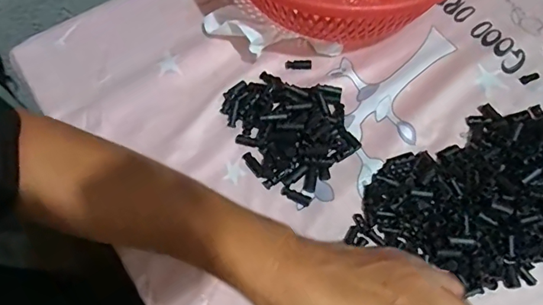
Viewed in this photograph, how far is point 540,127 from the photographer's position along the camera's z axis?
0.382 m

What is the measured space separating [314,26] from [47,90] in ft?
0.889

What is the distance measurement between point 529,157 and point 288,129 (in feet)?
0.658

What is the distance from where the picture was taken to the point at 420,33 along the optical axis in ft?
1.518

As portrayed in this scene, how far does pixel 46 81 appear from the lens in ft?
1.471

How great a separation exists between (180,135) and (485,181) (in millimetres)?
268

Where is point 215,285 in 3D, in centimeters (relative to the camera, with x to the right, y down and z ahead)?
(-4.4, 10.4, 34.6)

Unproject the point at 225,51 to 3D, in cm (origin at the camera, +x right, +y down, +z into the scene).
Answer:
(-4.8, -10.4, 45.3)

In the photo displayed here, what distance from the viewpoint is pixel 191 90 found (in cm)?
43.5

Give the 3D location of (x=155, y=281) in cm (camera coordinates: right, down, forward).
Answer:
(-9.2, 10.2, 35.1)

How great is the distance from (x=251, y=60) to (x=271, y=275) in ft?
0.827

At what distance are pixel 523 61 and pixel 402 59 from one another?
117 millimetres

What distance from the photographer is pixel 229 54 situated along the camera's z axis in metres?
0.452

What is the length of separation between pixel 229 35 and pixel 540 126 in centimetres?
29.8

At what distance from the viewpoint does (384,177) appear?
379 mm

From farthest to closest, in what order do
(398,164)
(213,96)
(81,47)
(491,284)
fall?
(81,47) > (213,96) > (398,164) > (491,284)

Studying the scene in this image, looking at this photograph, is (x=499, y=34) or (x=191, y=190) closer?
(x=191, y=190)

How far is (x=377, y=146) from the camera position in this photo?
0.398 meters

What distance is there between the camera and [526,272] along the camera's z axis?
1.107 ft

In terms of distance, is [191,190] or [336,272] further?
[191,190]

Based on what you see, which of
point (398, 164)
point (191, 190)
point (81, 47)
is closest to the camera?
point (191, 190)

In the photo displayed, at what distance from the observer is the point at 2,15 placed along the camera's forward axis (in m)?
0.721

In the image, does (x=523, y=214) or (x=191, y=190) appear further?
(x=523, y=214)
